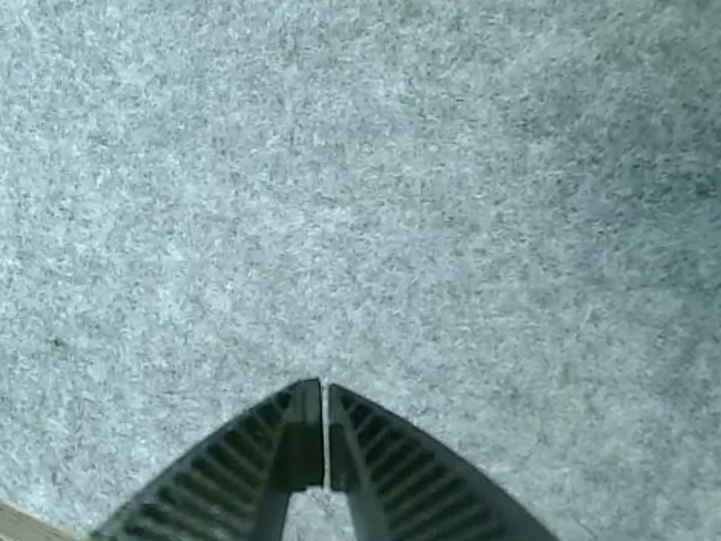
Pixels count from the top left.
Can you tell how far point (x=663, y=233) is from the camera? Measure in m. 0.200 meters.
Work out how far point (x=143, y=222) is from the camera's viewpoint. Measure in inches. 10.1 inches.
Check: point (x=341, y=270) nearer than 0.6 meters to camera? Yes.
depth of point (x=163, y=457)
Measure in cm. 26.7 centimeters.
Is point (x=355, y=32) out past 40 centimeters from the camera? No.
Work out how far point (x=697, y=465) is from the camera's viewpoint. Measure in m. 0.205 meters.
